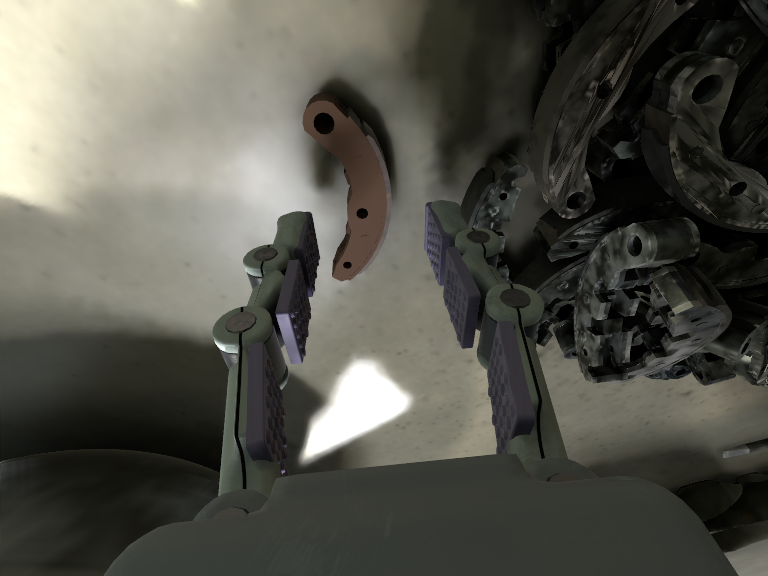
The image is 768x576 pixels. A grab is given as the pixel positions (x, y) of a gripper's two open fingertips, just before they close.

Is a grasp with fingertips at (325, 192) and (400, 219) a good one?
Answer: Yes

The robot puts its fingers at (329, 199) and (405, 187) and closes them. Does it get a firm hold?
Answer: Yes

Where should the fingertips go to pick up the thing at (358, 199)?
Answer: [[321, 196], [413, 186]]

